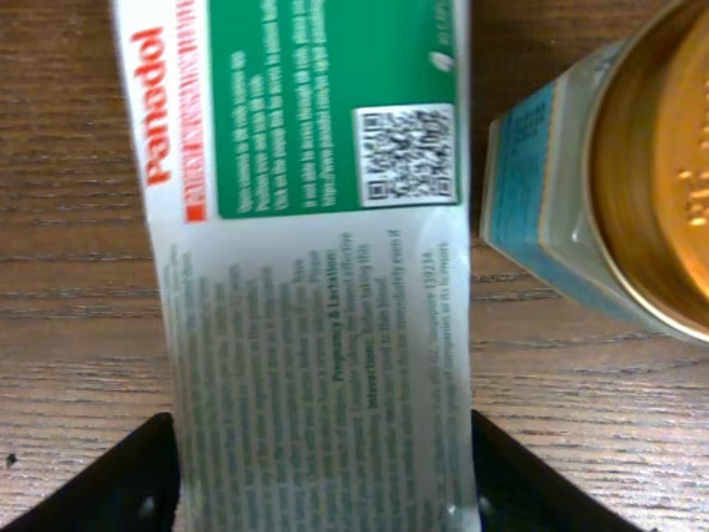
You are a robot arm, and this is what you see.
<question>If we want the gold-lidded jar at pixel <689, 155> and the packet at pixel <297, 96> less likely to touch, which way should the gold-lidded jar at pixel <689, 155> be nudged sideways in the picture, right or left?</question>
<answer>right</answer>
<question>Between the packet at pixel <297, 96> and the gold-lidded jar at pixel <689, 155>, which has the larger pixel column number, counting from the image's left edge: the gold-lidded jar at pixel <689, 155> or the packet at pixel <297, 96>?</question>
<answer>the gold-lidded jar</answer>
